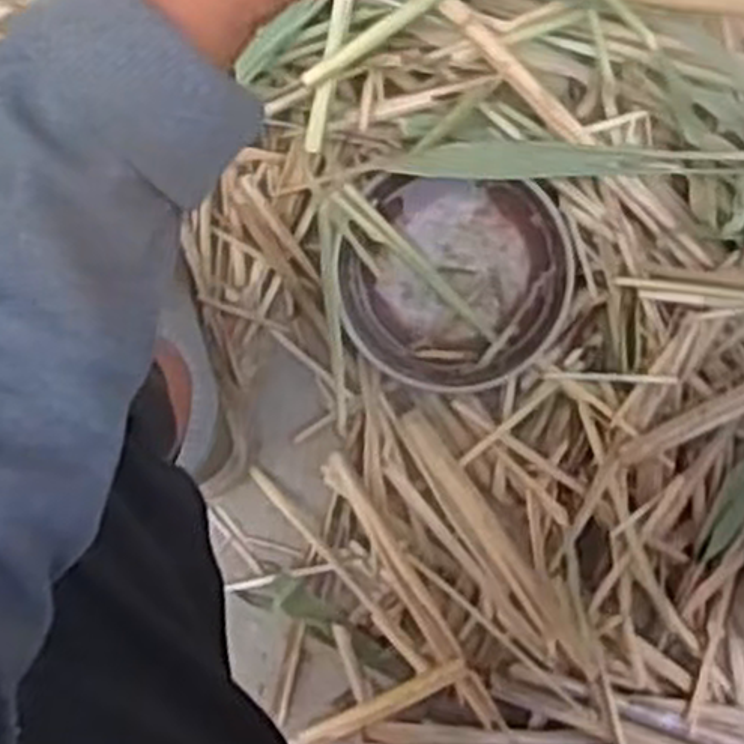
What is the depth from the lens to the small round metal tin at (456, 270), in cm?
83.2
